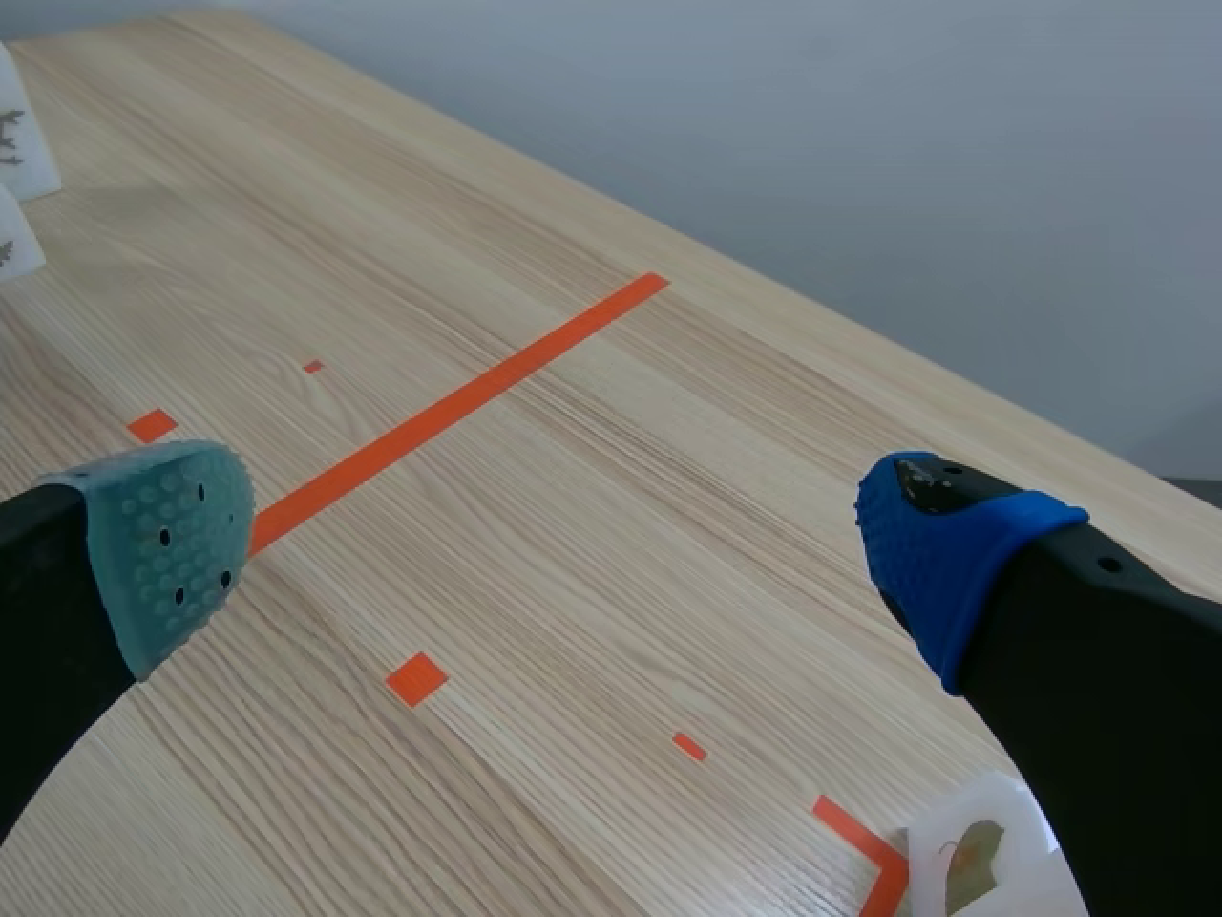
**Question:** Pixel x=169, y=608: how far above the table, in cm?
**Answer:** It's 22 centimeters up.

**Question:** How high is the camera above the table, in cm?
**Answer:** The camera is at 31 centimeters.

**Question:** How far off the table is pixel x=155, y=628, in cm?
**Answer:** Its height is 22 centimeters.

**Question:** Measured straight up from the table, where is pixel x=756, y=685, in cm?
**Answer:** Its height is 0 centimeters.

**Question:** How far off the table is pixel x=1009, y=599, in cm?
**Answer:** It's 25 centimeters up.

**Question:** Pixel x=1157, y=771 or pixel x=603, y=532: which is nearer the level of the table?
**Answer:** It's pixel x=603, y=532.

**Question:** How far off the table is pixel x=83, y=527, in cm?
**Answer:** It's 24 centimeters up.

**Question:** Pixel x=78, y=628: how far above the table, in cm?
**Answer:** It's 23 centimeters up.

